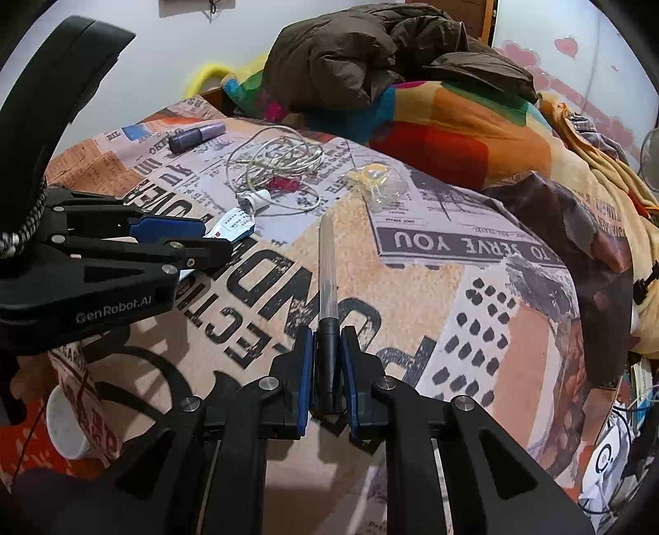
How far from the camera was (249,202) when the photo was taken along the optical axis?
0.184 meters

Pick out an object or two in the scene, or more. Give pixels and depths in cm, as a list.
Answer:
- pen (327, 280): 14.6 cm

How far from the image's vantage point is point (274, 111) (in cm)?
45.3

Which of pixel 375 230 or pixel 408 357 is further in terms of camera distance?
pixel 375 230

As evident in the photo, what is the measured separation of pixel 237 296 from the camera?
14.3cm

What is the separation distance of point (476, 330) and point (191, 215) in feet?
0.735

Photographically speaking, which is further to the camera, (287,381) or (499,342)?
(499,342)

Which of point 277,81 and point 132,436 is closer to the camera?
point 132,436

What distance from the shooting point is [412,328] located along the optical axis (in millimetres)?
131

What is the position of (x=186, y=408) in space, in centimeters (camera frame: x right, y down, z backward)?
(-4.0, 4.0, -6.0)

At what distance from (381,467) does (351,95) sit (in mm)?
343

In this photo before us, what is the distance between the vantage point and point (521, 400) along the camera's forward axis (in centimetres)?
9.9

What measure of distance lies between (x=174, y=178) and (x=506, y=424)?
0.351 metres

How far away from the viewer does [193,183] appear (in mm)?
216

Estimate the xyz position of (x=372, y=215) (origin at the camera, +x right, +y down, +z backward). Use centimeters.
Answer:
(3.9, -4.3, -18.7)

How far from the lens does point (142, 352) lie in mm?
117

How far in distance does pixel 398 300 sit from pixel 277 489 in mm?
120

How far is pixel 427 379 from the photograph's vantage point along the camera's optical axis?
0.114m
